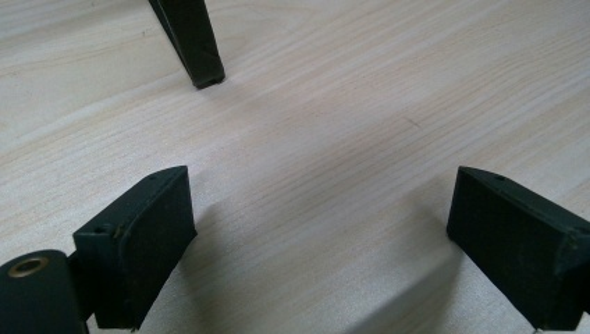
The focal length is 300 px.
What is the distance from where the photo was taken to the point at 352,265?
10.1 centimetres

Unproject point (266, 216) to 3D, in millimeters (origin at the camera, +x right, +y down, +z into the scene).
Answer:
(-10, 18, 109)

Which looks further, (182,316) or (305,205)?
(305,205)

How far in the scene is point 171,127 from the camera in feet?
0.416

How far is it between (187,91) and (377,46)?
0.096 m

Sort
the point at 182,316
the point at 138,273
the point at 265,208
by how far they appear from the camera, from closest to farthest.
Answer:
the point at 138,273, the point at 182,316, the point at 265,208

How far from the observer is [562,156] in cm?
12.2

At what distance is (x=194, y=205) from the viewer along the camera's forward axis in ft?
0.362

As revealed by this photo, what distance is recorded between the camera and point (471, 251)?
8.3 cm

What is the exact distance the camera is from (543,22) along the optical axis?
0.163m

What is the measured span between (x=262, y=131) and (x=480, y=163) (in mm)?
89

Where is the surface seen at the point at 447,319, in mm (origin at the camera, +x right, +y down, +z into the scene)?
(48, 48, 94)

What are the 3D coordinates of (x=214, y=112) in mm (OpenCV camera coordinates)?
(-35, -24, 131)

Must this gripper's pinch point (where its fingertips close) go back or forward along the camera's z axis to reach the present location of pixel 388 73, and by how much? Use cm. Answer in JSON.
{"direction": "forward", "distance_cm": 3.0}

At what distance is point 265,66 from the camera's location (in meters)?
0.144

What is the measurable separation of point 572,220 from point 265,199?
0.084 m

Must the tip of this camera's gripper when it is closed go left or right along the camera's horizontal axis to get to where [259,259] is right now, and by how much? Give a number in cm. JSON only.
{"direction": "left", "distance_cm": 2.2}

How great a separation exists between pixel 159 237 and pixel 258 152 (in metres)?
0.057

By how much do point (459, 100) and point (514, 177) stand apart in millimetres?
40

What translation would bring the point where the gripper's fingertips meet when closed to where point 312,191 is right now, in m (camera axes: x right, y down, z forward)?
(-0.003, 0.002, 0.000)

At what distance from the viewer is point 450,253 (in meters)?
0.101

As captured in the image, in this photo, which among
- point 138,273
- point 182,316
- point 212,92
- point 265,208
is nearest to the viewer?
point 138,273

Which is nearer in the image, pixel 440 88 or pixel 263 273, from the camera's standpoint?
pixel 263 273

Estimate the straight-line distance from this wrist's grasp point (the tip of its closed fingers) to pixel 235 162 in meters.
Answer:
0.035

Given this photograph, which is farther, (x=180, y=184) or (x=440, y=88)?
(x=440, y=88)

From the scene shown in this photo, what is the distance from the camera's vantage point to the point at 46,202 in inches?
4.35
